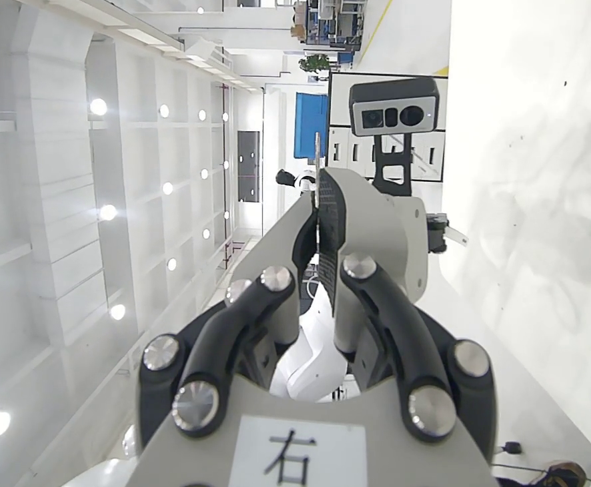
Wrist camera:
Relative to the camera, the spot at pixel column 311, row 119 sits at a depth of 202 centimeters.
Along the camera's viewing axis, the spot at pixel column 187, row 154 is 556 centimeters out.
Going straight from the spot at pixel column 46, row 408 to the spot at pixel column 187, row 154 covers 397 centimeters.
